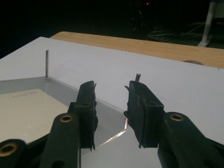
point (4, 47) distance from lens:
87.0 centimeters.
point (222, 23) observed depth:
168.5 centimeters.
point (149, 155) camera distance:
18.7 centimeters.
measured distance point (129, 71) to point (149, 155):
17.4 centimeters.
